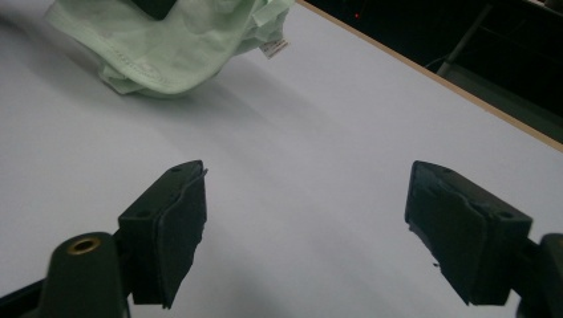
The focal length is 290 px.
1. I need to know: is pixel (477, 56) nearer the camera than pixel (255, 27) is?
no
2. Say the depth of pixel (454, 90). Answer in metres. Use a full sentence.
The scene depth at pixel (454, 90) is 0.449 m.
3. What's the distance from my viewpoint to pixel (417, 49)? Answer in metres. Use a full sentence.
Pixel (417, 49) sits 1.605 m from the camera.
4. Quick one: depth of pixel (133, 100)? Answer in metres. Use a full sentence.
Measured from the camera, pixel (133, 100) is 0.194 m away.
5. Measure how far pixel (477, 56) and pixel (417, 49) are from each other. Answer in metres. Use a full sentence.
The real-world distance between pixel (477, 56) and pixel (417, 49) is approximately 0.302 m.
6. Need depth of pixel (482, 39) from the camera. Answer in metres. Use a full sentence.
Pixel (482, 39) appears at a camera distance of 1.361 m.
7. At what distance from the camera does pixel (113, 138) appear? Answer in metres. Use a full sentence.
From where the picture was taken, pixel (113, 138) is about 0.168 m away.
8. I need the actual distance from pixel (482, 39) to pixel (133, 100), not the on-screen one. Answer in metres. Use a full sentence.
The Euclidean distance from pixel (482, 39) to pixel (133, 100) measures 1.662 m.
